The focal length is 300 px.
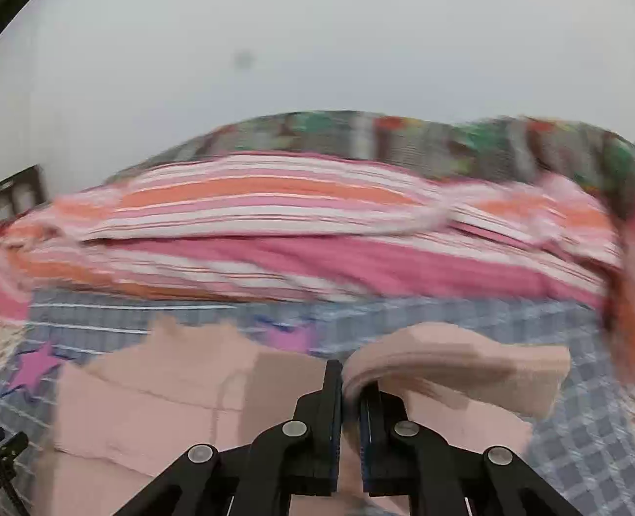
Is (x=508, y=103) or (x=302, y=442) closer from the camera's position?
(x=302, y=442)

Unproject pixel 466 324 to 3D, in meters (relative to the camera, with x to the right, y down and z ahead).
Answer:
(0.167, 0.073, 0.305)

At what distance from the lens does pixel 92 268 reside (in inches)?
16.57

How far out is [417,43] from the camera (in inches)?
17.26

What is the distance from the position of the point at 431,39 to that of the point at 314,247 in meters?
0.46

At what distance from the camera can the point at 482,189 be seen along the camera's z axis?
0.39 metres

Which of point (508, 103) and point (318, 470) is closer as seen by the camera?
point (318, 470)

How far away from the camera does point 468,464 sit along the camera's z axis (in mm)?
55

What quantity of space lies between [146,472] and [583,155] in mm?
680

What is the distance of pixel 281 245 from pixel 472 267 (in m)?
0.23

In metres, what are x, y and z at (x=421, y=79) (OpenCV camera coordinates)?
(0.172, -0.325, 0.450)

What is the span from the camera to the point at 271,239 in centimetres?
36.7

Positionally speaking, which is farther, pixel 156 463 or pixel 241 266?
pixel 241 266

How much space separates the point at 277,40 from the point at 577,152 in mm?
576

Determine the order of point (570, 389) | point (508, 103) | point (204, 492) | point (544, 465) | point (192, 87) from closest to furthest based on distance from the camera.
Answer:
1. point (204, 492)
2. point (544, 465)
3. point (570, 389)
4. point (508, 103)
5. point (192, 87)

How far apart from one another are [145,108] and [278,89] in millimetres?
367

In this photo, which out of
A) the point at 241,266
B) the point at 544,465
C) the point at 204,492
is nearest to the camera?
the point at 204,492

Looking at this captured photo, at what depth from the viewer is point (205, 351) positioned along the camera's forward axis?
13.29 inches

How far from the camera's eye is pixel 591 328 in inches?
10.21

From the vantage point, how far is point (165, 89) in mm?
572

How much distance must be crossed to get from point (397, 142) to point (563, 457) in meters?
0.48

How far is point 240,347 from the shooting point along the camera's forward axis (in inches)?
13.49

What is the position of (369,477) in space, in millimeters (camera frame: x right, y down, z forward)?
(11, 52, 57)
